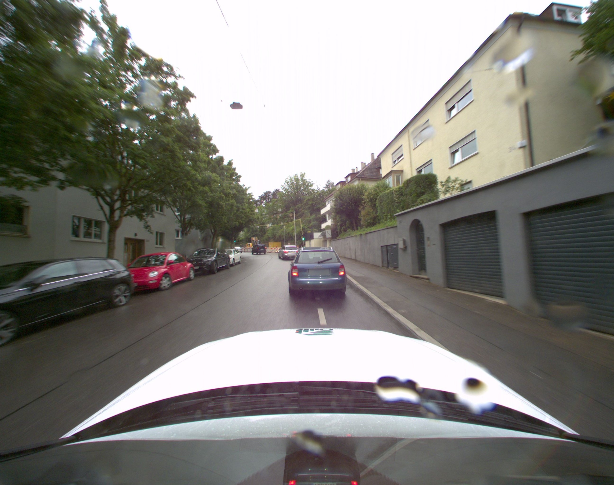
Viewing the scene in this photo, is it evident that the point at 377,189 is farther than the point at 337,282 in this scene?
Yes

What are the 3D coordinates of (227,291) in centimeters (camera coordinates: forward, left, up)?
(752, 273, -161)

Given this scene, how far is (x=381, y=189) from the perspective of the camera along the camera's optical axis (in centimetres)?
1776

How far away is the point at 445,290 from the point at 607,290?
10.8 ft

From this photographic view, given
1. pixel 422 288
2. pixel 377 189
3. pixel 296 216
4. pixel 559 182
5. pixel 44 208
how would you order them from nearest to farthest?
1. pixel 559 182
2. pixel 422 288
3. pixel 44 208
4. pixel 377 189
5. pixel 296 216

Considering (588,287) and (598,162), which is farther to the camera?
(588,287)

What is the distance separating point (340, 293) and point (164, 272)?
6898mm

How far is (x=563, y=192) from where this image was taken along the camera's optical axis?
3768 millimetres

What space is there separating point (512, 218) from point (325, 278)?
4.25 meters

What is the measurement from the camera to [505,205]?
4.86 metres

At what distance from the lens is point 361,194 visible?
67.8 feet

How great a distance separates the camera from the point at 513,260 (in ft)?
15.4

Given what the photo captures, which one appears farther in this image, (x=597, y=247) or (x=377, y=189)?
(x=377, y=189)

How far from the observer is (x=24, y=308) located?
4.28m

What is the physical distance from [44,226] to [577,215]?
1804 cm

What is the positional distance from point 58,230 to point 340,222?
21.6 metres

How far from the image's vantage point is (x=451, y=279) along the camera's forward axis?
697cm

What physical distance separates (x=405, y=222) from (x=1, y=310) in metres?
11.0

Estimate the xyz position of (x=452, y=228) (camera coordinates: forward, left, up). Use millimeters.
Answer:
(6842, -4217, 365)

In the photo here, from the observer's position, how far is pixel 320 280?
20.0 ft

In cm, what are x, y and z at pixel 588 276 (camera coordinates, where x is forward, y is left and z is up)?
(356, -429, -54)

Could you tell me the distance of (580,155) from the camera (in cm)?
350

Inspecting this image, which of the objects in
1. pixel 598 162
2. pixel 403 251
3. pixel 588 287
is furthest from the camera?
pixel 403 251
